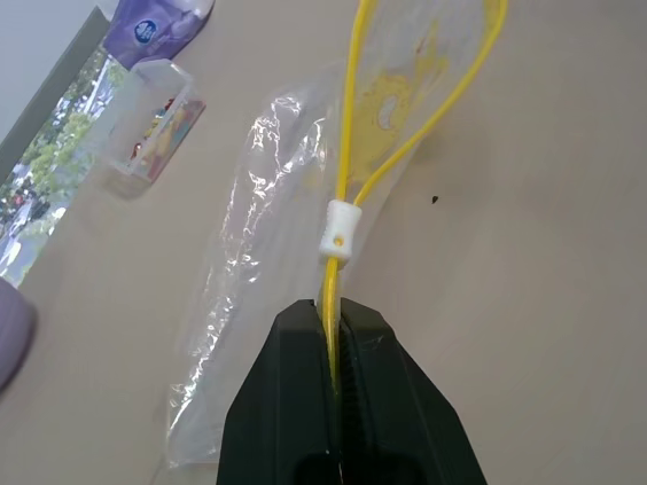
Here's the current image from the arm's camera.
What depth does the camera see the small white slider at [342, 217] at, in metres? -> The camera is separated from the small white slider at [342, 217] by 0.089 m.
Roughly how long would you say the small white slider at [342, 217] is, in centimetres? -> The longest visible dimension of the small white slider at [342, 217] is 1.1 cm.
